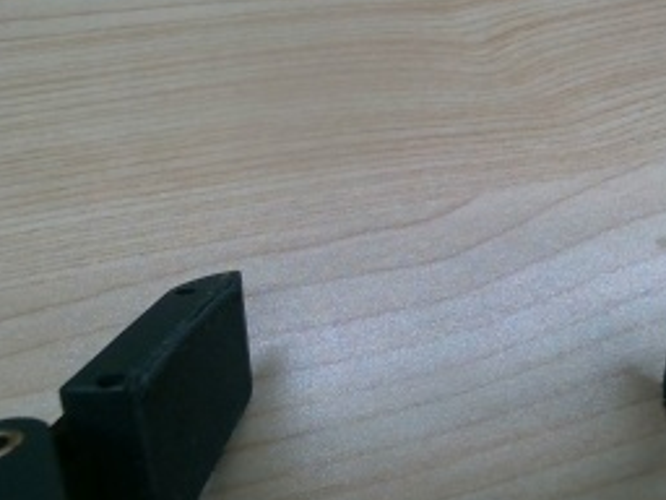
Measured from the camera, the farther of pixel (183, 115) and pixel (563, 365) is pixel (183, 115).
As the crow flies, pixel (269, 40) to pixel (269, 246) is 6 cm.
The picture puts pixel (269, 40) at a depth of 16 cm.
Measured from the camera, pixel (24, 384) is 11 cm away.
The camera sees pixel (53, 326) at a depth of 12 cm.
